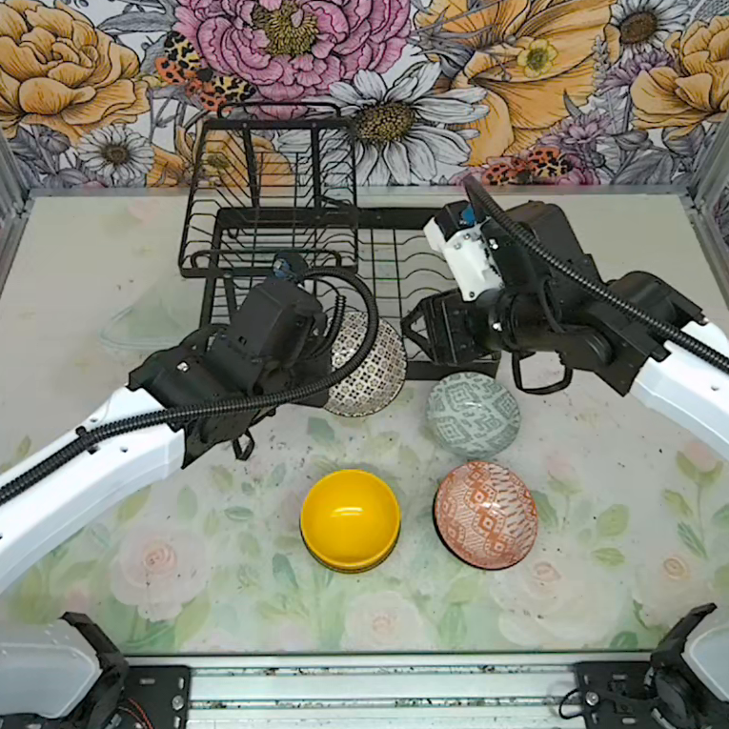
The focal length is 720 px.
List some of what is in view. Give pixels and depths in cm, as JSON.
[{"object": "yellow bowl", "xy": [352, 517], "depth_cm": 84.1}, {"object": "green patterned bowl", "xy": [474, 415], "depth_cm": 95.8}, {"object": "red orange patterned bowl", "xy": [485, 515], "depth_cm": 86.4}]
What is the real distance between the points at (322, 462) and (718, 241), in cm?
79.4
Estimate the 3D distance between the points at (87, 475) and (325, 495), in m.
0.413
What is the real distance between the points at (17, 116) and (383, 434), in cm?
76.2
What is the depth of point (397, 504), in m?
0.885
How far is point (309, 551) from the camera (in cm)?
79.4
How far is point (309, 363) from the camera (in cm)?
71.3
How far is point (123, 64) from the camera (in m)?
1.088
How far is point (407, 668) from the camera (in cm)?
79.0
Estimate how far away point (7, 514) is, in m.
0.451
